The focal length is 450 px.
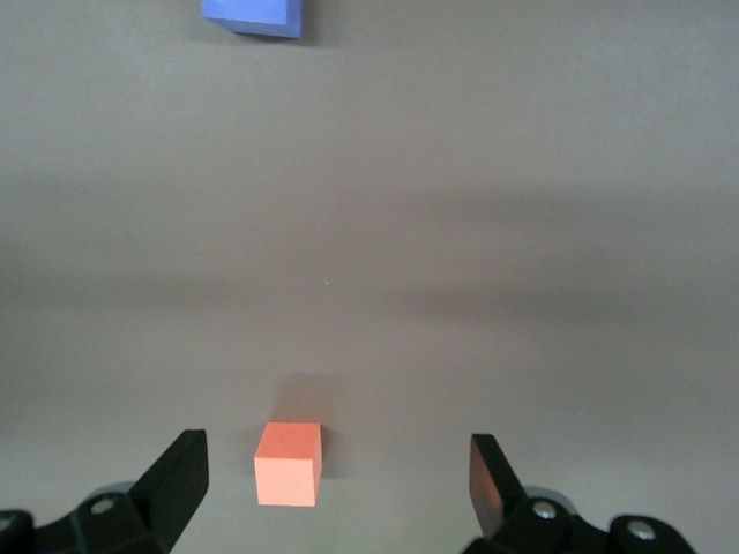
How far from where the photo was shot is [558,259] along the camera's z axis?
435mm

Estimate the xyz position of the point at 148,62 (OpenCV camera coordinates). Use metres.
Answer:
(-0.191, -0.184, 0.376)

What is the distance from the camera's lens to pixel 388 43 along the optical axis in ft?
1.215

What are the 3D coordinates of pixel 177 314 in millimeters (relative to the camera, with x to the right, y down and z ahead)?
(-202, 37, 460)

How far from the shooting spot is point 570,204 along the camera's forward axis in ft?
1.366

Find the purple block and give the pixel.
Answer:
[256, 13]

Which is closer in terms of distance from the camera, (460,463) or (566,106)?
(566,106)

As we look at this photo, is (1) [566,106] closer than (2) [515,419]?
Yes

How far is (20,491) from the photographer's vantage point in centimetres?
54.6

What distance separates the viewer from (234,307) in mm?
457

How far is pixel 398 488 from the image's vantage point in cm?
54.2

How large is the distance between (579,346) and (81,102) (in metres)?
0.531

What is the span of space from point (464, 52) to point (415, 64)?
42mm

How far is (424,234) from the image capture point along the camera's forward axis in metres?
0.428

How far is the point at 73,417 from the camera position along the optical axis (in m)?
0.507

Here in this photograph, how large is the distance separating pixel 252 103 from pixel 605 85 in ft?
1.001

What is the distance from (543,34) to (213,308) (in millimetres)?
395

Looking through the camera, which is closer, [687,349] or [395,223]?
[395,223]

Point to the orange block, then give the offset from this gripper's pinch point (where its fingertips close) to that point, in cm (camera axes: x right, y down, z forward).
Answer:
(288, 464), offset (-7.6, 13.1, 29.4)
